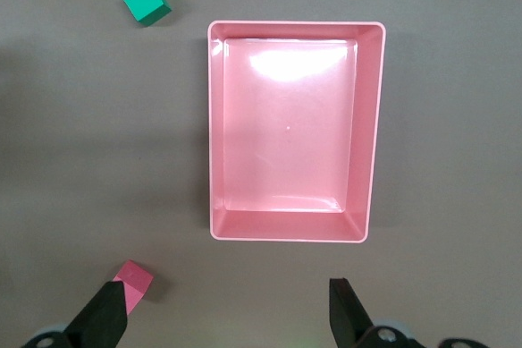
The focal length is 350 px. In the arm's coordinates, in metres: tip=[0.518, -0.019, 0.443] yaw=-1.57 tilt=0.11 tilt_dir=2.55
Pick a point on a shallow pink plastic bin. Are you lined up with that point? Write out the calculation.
Shallow pink plastic bin: at (370, 129)
Spot straight below the gripper: (257, 139)
Gap right in the image ≈ 0.170 m
Gap up in the image ≈ 0.027 m
Image right, in the arm's axes = (cos(yaw), sin(yaw)) = (cos(-1.57), sin(-1.57)) = (0.001, -1.000)
Image up, in the arm's axes = (-sin(yaw), cos(yaw)) = (1.000, 0.001)
Move = gap right × image right + gap up × image up = 0.170 × (0.001, -1.000) + 0.027 × (1.000, 0.001) = (0.027, -0.170) m
Target = tip + move = (0.518, -0.019) + (0.027, -0.170) = (0.545, -0.189) m
Distance to move = √(0.027² + (-0.170)²) = 0.172 m
Lined up (within 0.02 m)? 0.172 ≥ 0.02, so no
